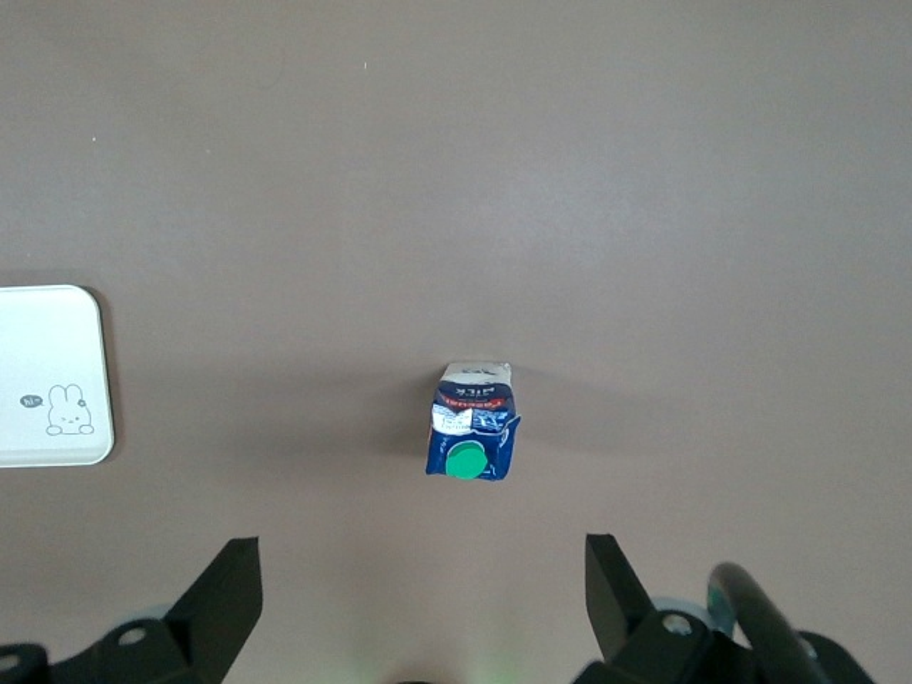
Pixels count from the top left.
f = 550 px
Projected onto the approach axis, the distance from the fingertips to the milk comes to 11.1 in.
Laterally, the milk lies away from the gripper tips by 0.9 in to the right.
